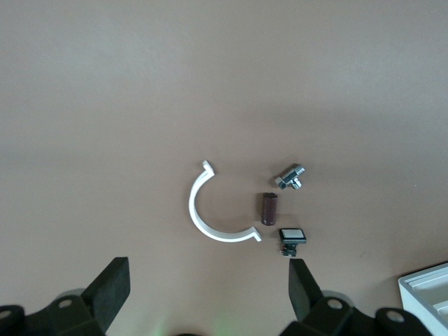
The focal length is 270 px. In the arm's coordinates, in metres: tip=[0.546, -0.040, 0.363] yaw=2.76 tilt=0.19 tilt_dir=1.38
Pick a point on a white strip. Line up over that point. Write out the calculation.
White strip: pixel (241, 236)
Going straight down, the gripper lands at: (213, 151)
Error right in the image ~ 0.051 m
Error up in the image ~ -0.177 m
Image right, in the arm's axes = (cos(yaw), sin(yaw)) = (cos(2.76), sin(2.76)) = (-0.928, 0.372)
Image up, in the arm's axes = (-sin(yaw), cos(yaw)) = (-0.372, -0.928)
Move = error right * image right + error up * image up = 0.051 * (-0.928, 0.372) + (-0.177) * (-0.372, -0.928) = (0.019, 0.183) m
New position = tip + move = (0.546, -0.040) + (0.019, 0.183) = (0.565, 0.143) m
Distance to move = sqrt(0.019**2 + 0.183**2) = 0.184 m
Lined up before moving (within 0.02 m)? 0.184 >= 0.02, so no
